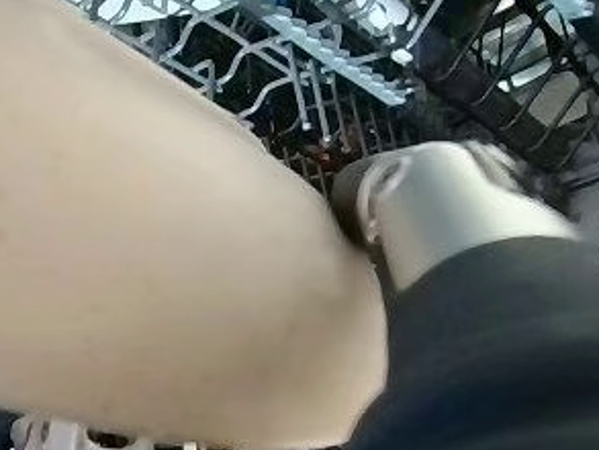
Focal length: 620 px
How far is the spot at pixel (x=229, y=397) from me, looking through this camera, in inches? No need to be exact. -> about 3 inches
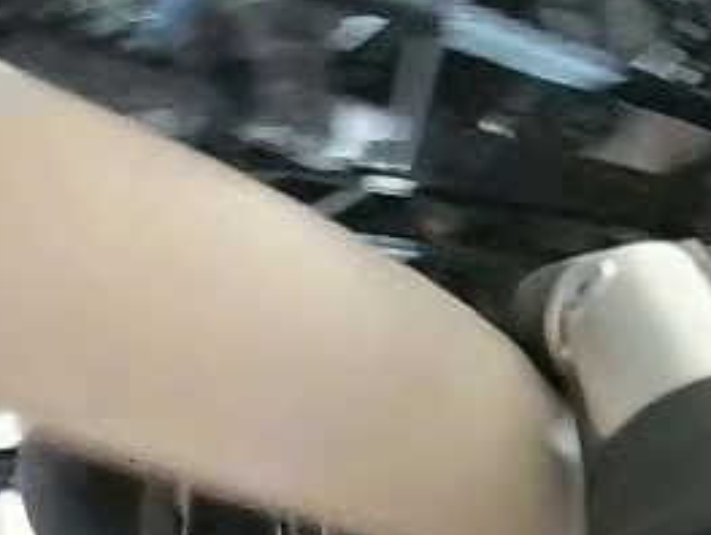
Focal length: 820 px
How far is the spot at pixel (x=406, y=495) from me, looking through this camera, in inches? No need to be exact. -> about 3 inches
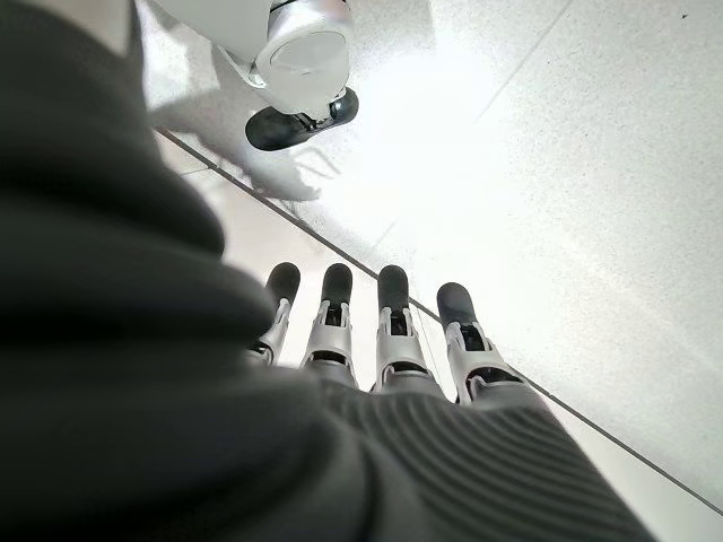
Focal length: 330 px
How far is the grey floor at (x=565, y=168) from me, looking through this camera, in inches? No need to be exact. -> about 23 inches
